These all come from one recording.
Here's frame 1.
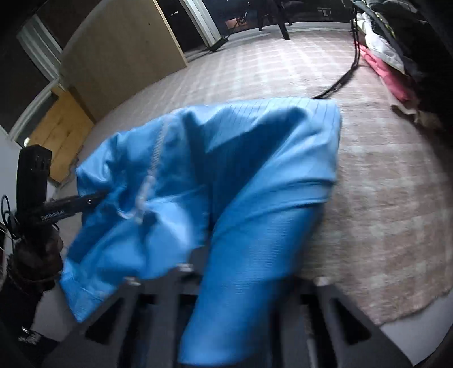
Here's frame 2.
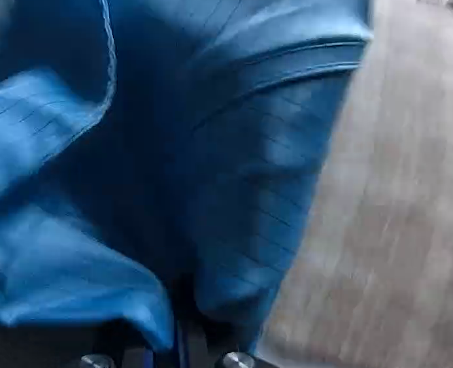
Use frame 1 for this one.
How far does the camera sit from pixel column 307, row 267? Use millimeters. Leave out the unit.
173

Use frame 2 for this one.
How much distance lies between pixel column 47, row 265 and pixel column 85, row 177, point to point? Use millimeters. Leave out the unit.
30

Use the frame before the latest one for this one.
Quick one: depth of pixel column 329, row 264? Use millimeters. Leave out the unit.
163

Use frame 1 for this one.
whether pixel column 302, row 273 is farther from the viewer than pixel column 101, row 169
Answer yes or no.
no

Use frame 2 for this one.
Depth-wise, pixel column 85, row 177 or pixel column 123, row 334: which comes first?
pixel column 123, row 334

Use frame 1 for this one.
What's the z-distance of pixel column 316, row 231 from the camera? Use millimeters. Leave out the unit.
188

